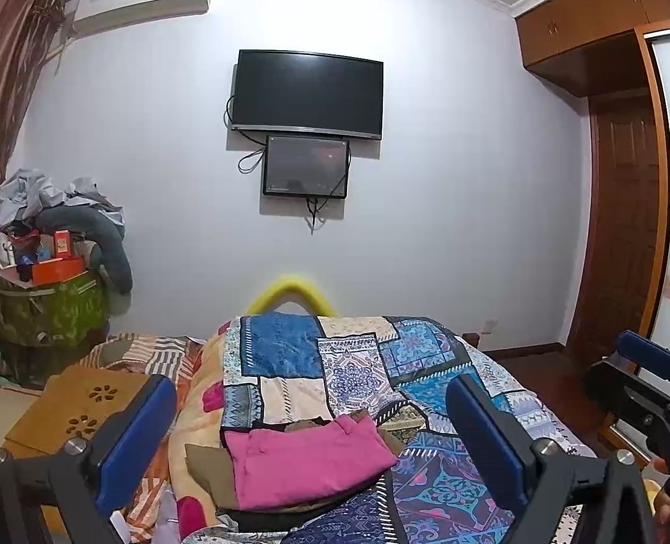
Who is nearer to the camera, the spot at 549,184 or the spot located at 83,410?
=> It looks like the spot located at 83,410 is nearer.
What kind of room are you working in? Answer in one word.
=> Bedroom
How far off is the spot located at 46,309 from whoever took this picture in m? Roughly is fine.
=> It's about 1.0 m away.
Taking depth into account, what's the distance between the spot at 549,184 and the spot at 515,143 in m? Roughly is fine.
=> My estimate is 0.4 m.
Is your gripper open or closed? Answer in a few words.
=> It is wide open.
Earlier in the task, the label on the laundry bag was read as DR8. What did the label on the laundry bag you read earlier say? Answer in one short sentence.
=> The laundry bag's label said DR8.
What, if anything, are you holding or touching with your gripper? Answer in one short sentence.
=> You don't appear to be holding or touching anything.
